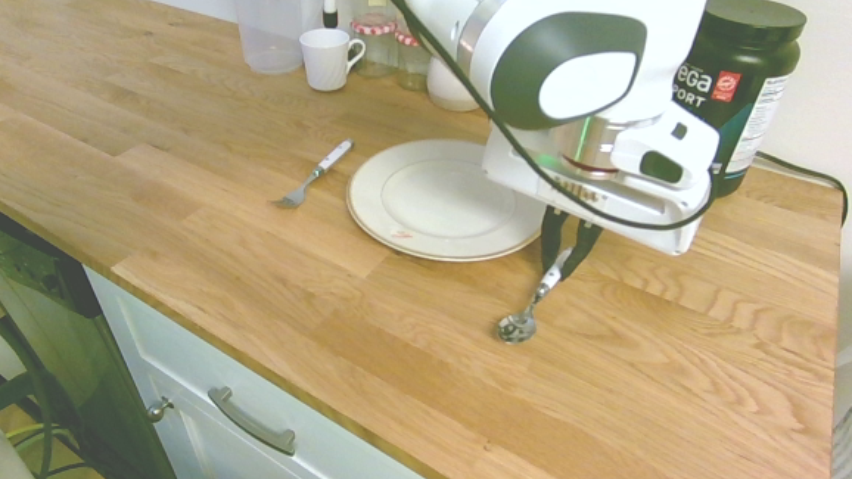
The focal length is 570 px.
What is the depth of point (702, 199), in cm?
45.2
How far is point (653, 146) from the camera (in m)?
0.434
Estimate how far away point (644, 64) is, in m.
0.394
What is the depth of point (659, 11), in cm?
36.9
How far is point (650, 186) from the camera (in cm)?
45.6
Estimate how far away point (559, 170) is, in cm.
51.7
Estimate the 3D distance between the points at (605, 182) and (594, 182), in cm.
0.9
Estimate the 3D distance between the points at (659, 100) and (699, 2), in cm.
7.3
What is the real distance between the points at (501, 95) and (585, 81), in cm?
5.3
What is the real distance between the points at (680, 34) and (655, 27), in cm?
2.3
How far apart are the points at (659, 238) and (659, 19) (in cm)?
19.4
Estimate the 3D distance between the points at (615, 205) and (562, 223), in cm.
6.6
